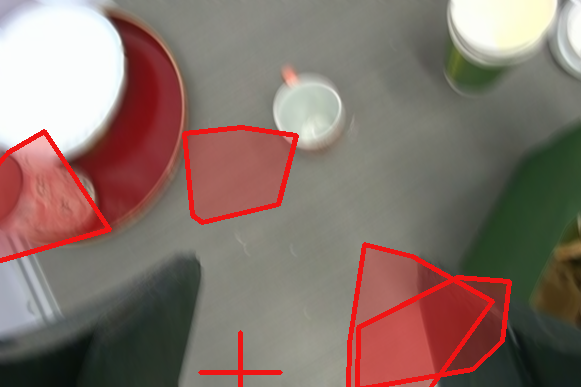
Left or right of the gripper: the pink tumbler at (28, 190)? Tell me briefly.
Easy: left.
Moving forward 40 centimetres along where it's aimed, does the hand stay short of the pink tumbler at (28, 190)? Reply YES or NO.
NO
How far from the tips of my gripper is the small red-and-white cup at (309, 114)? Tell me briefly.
Around 35.2 centimetres to the small red-and-white cup at (309, 114).
